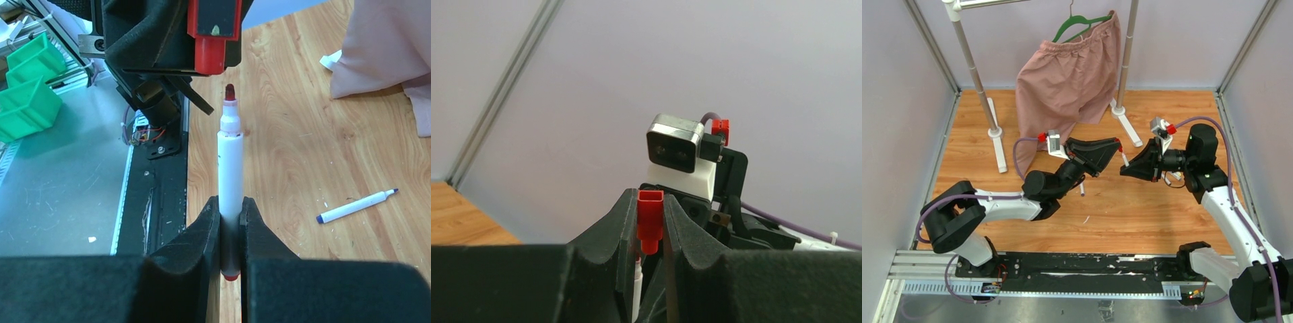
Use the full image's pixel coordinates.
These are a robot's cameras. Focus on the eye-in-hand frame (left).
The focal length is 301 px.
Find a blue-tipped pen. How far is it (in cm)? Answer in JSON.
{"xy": [356, 206], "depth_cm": 38.9}
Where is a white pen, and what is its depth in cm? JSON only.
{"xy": [229, 159], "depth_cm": 10.4}
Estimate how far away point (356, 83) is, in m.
0.477
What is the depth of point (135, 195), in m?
0.525
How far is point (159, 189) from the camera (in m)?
0.518
